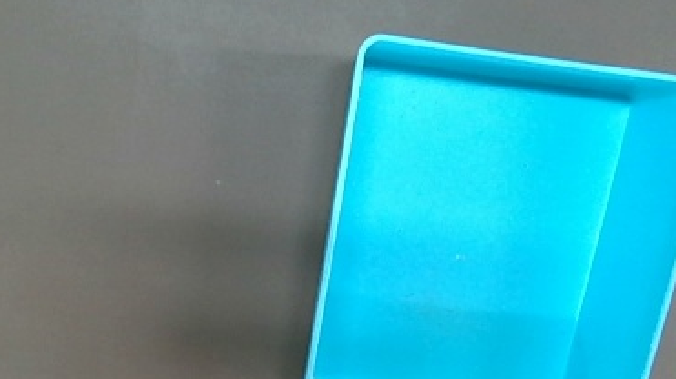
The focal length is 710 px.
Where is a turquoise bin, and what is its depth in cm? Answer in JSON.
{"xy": [520, 190], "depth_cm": 57.0}
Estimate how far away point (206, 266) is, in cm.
59.3
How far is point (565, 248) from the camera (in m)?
0.58
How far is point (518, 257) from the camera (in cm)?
58.3
